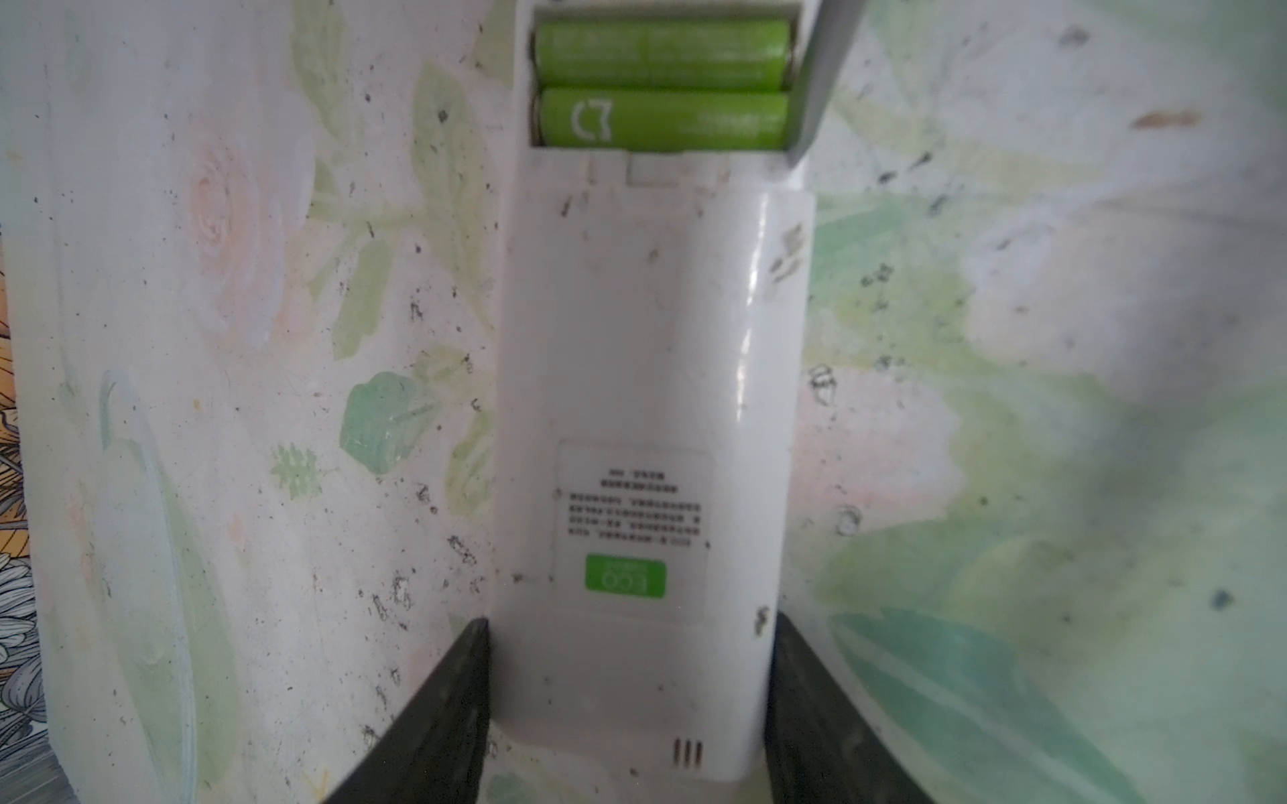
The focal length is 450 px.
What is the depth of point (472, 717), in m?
0.08
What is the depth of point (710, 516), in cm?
7.9
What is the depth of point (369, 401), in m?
0.15
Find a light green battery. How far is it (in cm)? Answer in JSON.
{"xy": [659, 54], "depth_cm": 7.6}
